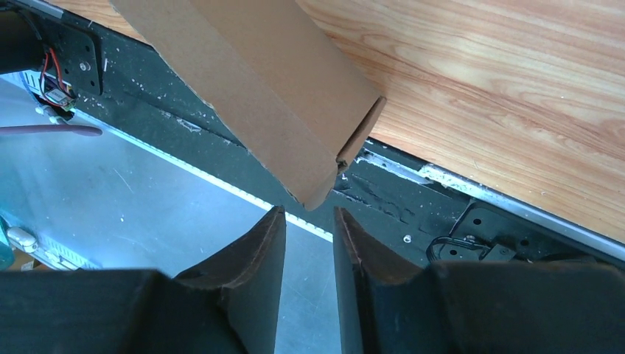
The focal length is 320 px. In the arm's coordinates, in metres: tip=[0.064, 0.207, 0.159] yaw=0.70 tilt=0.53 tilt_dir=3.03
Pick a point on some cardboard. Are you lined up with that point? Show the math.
Cardboard: at (248, 51)
Going straight down, the gripper lands at: (369, 118)
Error right in the picture ≈ -0.033 m
Error up in the picture ≈ 0.067 m
Picture right, in the arm's axes = (cos(yaw), sin(yaw)) = (cos(0.70), sin(0.70)) = (0.765, 0.644)
Picture up, in the arm's axes = (-sin(yaw), cos(yaw)) = (-0.644, 0.765)
Move = error right × picture right + error up × picture up = -0.033 × (0.765, 0.644) + 0.067 × (-0.644, 0.765) = (-0.068, 0.030) m
Goal = tip + move = (0.064, 0.207) + (-0.068, 0.030) = (-0.004, 0.237) m
Length of the move = √((-0.068)² + 0.030²) = 0.074 m
Lined up (within 0.02 m)? 0.074 ≥ 0.02, so no
